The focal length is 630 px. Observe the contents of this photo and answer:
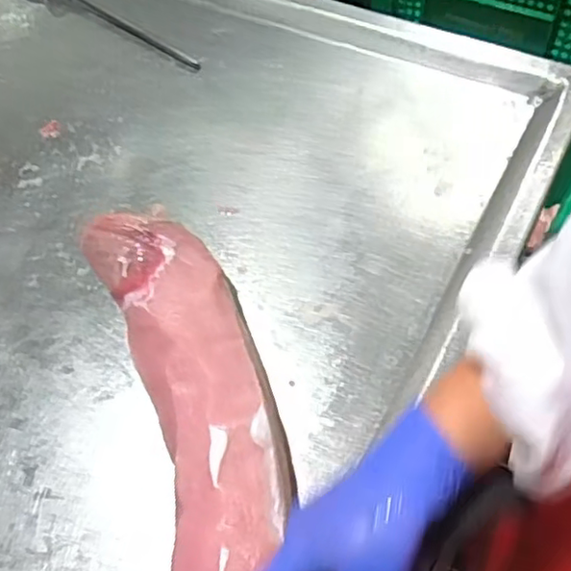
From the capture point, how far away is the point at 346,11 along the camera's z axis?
80.5 centimetres

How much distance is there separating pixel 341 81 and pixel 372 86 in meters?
0.040

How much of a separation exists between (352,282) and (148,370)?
213 mm

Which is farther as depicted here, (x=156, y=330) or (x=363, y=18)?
(x=363, y=18)

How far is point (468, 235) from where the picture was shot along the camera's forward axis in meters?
0.647

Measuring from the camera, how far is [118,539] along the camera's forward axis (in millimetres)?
531

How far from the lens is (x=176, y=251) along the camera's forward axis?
1.992 ft

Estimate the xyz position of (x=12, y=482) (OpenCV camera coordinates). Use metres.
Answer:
(-0.242, 0.175, 0.569)

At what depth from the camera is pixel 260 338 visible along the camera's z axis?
0.605 m

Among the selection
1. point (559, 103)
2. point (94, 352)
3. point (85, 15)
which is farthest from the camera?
point (85, 15)

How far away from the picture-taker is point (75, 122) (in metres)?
0.785

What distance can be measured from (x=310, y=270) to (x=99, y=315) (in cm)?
21.7

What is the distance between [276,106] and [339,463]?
44.0cm

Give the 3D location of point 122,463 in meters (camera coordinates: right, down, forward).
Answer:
(-0.143, 0.157, 0.561)

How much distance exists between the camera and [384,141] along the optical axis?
729 mm

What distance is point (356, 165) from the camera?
0.712m

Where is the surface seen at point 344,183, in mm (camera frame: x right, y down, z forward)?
(66, -114, 700)

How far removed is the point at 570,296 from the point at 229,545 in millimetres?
296

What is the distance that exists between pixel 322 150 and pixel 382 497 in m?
0.477

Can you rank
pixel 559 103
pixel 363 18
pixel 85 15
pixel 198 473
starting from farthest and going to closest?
1. pixel 85 15
2. pixel 363 18
3. pixel 559 103
4. pixel 198 473

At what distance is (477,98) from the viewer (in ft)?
2.417

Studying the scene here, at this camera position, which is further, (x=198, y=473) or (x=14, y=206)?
(x=14, y=206)

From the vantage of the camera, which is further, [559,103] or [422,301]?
[559,103]
